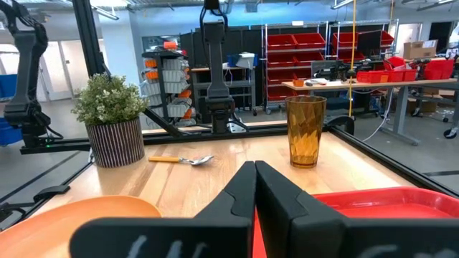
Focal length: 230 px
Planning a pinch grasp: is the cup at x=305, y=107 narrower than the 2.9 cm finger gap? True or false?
false
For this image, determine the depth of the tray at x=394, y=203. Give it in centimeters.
38.0
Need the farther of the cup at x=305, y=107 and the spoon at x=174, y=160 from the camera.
spoon
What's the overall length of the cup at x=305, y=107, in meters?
0.166
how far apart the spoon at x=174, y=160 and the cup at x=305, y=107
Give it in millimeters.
349
